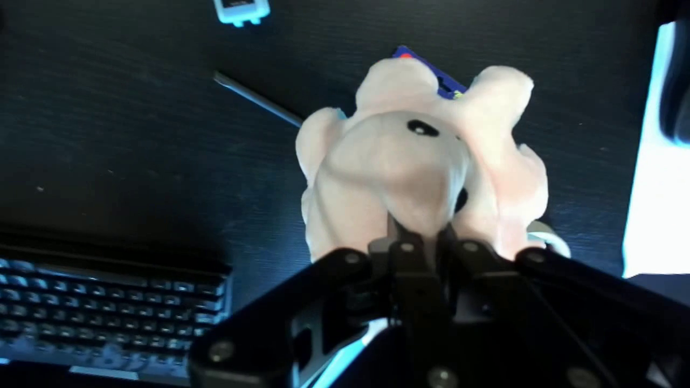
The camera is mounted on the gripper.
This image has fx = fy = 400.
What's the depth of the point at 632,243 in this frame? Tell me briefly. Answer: Maybe 45.1 centimeters.
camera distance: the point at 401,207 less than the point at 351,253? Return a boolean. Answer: false
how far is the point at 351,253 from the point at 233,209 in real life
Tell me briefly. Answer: Somewhere around 31.5 centimeters.
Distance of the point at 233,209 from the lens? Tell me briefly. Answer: Approximately 41.5 centimeters.
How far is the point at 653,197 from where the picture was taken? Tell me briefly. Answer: Somewhere near 42.3 centimeters.
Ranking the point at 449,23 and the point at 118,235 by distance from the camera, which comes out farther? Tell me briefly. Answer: The point at 118,235 is farther.
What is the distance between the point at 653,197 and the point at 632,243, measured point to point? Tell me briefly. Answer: ~6.0 centimeters
